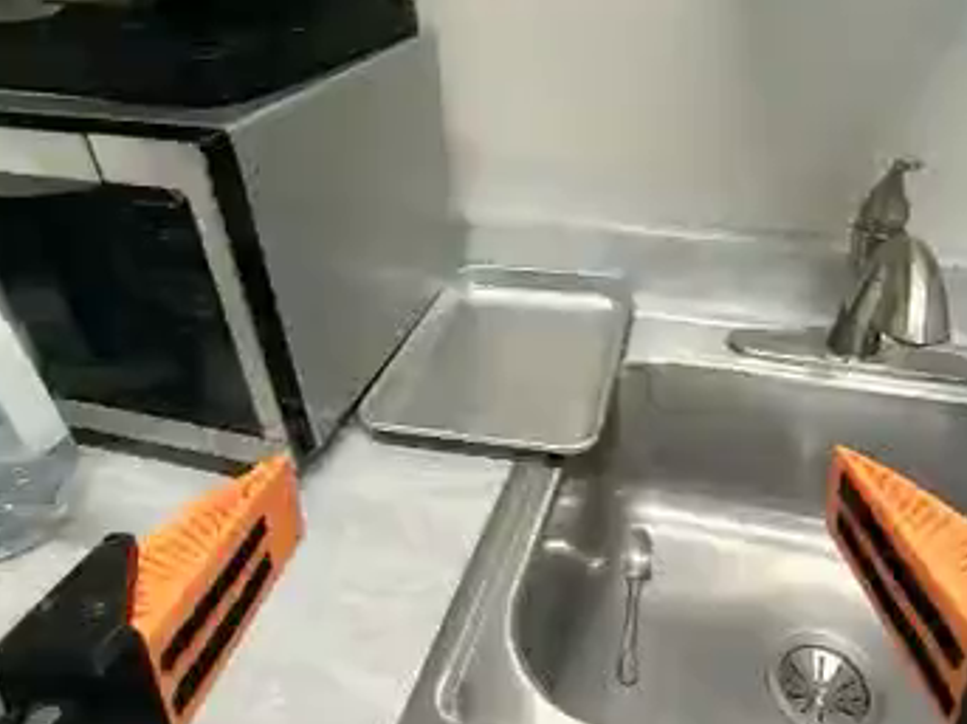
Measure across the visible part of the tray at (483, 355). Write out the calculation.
True size ≈ 21.9 cm
Endpoints: (404, 348), (617, 368)
Size in pixels = √((617 - 404)² + (368 - 348)²) = 214 px
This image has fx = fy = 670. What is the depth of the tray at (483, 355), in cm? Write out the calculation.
Depth = focal length · true size / size in pixels = 670 · 21.9 / 214 = 68.6 cm
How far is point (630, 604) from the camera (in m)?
0.68
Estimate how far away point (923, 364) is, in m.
0.69
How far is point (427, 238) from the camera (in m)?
0.72
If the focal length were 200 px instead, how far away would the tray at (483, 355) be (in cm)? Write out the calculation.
Depth = focal length · true size / size in pixels = 200 · 21.9 / 214 = 20.5 cm
